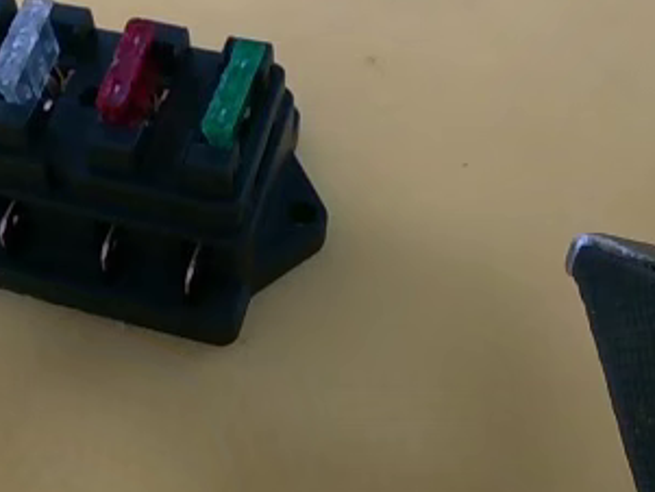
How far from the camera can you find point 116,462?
0.14 meters

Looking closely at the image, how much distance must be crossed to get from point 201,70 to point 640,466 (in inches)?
3.39

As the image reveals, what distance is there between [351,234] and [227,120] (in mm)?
48

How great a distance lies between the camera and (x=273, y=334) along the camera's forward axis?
0.499 feet

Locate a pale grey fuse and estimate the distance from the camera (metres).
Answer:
(25, 44), 0.126 metres

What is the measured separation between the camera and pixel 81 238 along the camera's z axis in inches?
5.38

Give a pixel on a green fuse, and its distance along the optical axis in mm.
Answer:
[238,90], 127 mm

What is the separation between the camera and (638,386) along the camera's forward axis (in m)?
0.10

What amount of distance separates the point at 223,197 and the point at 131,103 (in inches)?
0.79

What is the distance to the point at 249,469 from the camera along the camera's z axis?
0.447ft

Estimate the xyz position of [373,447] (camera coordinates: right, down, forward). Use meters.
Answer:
(0.007, 0.032, 0.139)

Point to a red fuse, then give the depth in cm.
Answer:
(136, 72), 12.7 cm

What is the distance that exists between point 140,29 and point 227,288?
0.04 metres

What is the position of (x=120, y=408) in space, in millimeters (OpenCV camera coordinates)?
(-35, 27, 141)

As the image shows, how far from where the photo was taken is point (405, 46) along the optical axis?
0.20 meters

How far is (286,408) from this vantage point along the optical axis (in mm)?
143

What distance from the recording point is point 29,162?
12.7 cm
